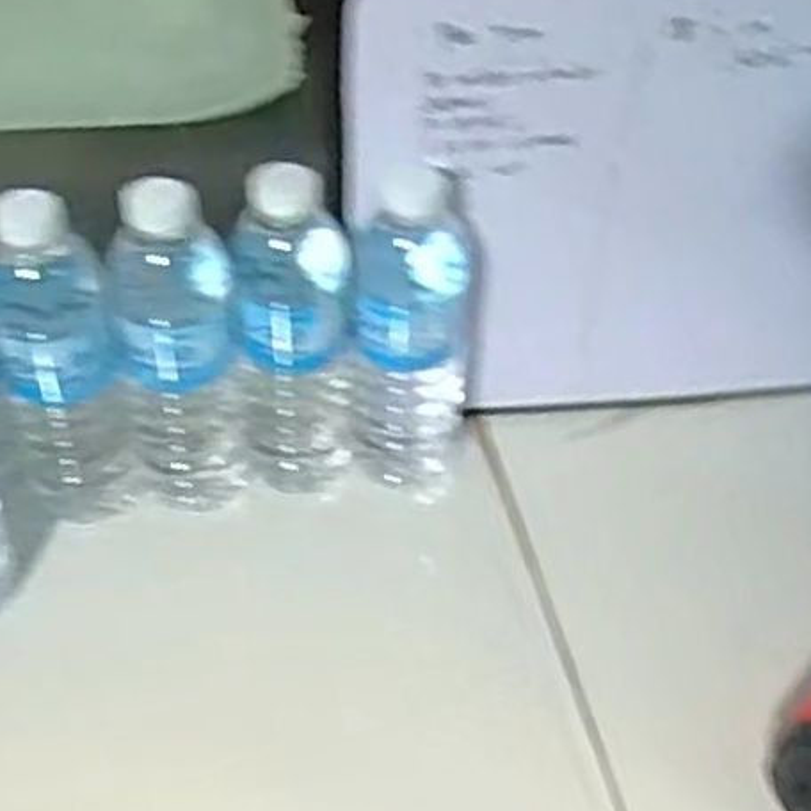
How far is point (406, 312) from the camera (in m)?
0.656
